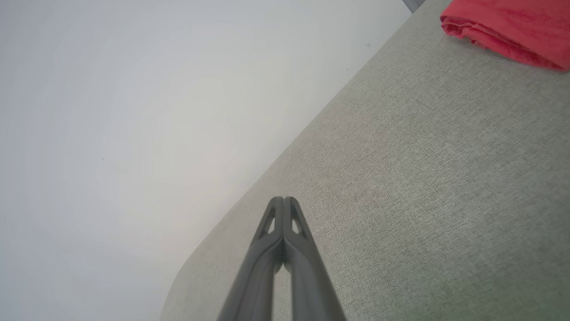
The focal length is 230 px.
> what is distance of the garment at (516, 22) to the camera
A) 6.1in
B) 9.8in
A
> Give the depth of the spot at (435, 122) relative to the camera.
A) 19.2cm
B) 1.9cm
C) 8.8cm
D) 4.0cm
A
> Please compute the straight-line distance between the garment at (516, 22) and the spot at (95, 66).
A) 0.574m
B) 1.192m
A
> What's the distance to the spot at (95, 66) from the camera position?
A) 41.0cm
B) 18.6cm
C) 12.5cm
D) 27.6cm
A
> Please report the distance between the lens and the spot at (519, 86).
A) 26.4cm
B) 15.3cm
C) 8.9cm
B
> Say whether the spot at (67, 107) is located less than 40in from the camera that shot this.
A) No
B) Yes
B
